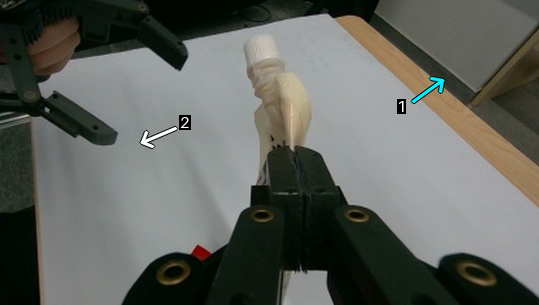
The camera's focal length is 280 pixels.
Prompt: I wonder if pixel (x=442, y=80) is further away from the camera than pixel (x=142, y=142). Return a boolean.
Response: True

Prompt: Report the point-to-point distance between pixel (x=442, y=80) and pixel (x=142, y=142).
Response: Straight line: 149.1 centimeters.

